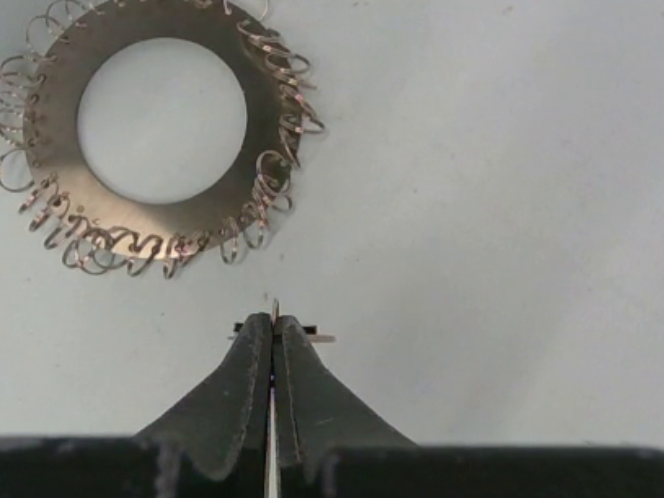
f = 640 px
### How far does the camera sit from point [39, 182]?
~12.0 in.

### What's the distance from my viewpoint to point [230, 134]?
~12.4 in.

### How far off is point [594, 443] from whoever took this picture?
~11.6 in.

### At what distance from the camera does point [232, 227] appear?
~12.0 in.

### I want to know how far point [565, 377] is from the camera.
~11.8 in.

### What is the depth value of point [431, 105]?
~12.6 in.

